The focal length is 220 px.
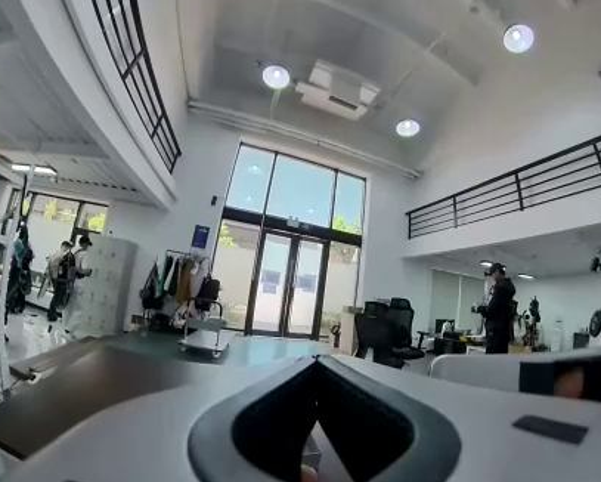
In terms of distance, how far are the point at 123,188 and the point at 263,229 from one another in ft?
10.635

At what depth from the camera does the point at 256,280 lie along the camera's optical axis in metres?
4.983

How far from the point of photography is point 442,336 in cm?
283.7

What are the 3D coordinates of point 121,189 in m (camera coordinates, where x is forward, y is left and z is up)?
(4.021, 3.807, 1.089)

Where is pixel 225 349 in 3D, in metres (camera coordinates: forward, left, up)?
(3.460, 1.293, -1.830)

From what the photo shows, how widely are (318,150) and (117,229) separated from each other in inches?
198.08

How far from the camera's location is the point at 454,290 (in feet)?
19.903

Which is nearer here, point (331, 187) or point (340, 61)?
point (340, 61)

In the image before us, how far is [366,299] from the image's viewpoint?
528.2 cm

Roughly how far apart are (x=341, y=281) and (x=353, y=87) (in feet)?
14.707

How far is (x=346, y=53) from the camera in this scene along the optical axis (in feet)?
13.041

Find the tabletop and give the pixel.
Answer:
(98, 386)

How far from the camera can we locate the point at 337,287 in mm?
5471

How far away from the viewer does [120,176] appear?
351.8cm

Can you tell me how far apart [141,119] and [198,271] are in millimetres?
2813

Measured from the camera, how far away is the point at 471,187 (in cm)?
402.7

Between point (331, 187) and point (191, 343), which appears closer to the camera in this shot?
point (191, 343)
